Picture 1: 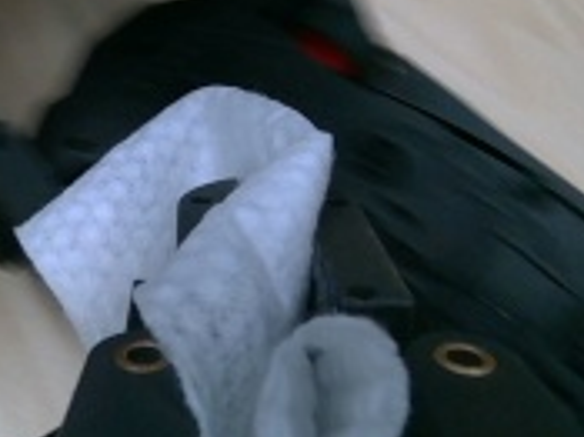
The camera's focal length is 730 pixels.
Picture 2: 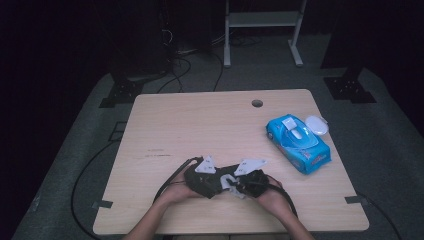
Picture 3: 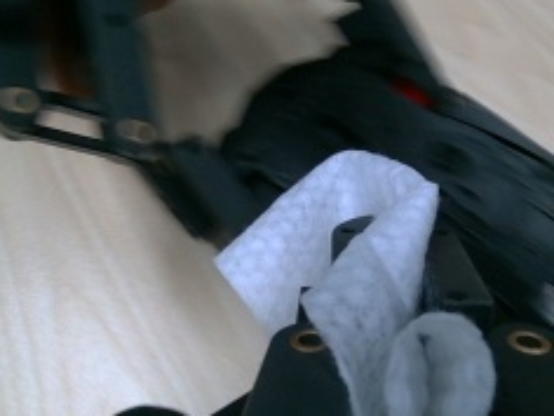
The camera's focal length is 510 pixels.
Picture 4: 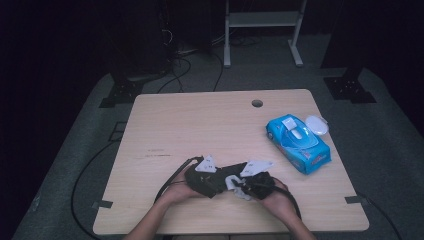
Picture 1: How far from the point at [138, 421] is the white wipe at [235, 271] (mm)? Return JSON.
{"value_mm": 21}
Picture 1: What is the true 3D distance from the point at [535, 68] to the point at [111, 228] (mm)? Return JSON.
{"value_mm": 143}
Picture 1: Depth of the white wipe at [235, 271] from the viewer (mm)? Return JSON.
{"value_mm": 78}
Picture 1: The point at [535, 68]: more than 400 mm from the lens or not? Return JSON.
{"value": false}
